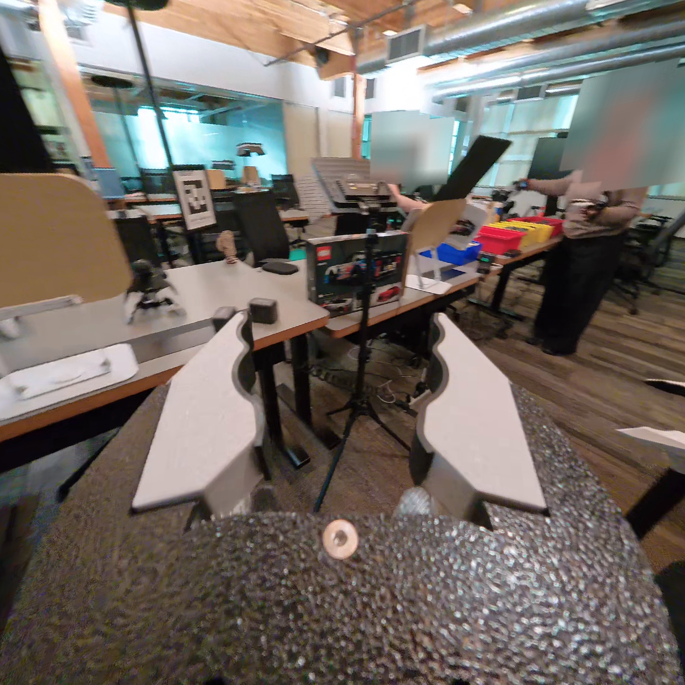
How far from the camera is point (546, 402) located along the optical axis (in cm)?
175.0

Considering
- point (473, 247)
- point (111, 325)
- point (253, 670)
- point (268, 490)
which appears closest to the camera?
point (253, 670)

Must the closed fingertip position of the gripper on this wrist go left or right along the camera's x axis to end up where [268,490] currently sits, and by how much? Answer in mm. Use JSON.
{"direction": "left", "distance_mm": 297}

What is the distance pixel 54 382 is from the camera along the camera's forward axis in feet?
1.914

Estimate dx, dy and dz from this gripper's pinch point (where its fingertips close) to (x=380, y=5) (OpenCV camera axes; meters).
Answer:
(0.546, -4.876, 4.018)

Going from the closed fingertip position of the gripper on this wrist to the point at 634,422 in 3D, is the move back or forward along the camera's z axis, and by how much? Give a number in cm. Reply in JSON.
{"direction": "forward", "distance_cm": 147.1}

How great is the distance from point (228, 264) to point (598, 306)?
7.832ft

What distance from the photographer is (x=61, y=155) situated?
187.67 inches

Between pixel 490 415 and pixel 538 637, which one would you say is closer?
pixel 538 637

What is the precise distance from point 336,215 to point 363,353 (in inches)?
18.65

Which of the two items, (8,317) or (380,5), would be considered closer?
(8,317)

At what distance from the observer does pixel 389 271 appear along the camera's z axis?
105.8 cm

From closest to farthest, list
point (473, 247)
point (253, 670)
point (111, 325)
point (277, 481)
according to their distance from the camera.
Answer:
point (253, 670) < point (111, 325) < point (277, 481) < point (473, 247)

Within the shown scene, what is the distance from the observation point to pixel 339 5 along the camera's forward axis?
3.980 meters

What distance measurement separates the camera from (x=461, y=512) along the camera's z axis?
0.065 metres

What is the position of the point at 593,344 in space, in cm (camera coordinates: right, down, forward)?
(207.2, 1.6, 236.9)

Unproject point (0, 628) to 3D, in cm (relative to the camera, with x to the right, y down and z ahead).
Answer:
(-101.1, 84.6, 84.9)

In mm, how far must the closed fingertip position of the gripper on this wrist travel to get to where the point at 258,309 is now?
708

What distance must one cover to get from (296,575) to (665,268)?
21.234 ft

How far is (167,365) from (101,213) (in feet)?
1.046

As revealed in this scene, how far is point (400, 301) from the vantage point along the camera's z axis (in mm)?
1163

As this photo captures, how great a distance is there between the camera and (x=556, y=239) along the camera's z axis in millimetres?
2095

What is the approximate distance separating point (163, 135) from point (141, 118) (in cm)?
464.6

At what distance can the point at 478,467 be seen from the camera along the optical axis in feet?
0.216

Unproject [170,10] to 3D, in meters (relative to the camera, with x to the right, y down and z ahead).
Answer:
(-2.662, -5.118, 4.435)

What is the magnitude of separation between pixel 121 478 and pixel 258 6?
6848 millimetres
